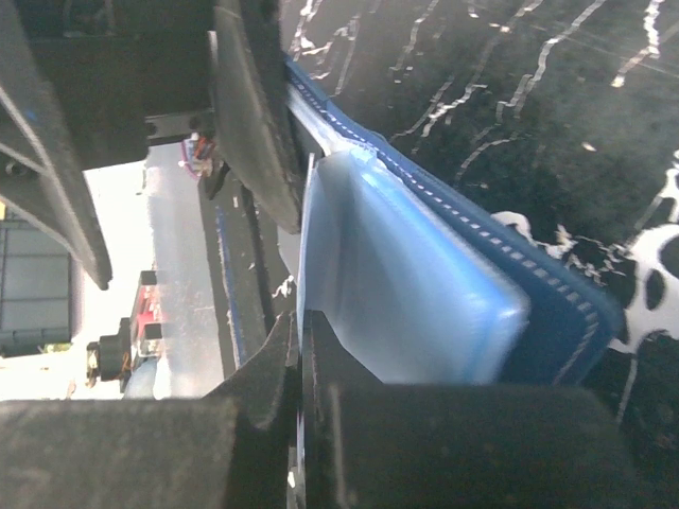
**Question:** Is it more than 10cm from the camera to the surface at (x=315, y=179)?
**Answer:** Yes

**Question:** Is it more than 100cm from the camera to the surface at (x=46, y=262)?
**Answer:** Yes

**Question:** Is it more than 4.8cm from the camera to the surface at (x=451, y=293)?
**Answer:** Yes

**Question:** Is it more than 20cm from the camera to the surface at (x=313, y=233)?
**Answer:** No

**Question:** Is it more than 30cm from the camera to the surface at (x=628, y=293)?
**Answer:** No

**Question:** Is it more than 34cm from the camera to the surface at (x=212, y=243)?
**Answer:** Yes

